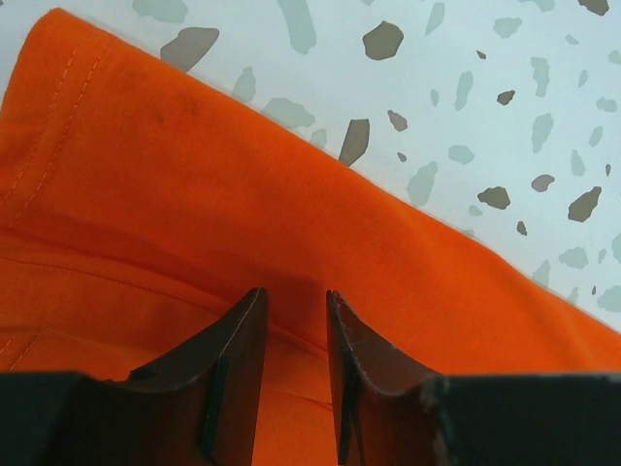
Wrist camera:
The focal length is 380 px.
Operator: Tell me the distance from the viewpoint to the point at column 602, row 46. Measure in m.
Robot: 0.188
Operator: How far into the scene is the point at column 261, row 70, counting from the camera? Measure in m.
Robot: 0.147
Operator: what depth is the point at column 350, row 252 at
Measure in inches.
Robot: 6.2
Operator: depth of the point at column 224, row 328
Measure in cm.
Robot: 10.1
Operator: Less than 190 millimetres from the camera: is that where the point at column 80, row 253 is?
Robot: Yes.
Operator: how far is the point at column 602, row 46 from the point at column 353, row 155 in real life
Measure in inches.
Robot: 5.7
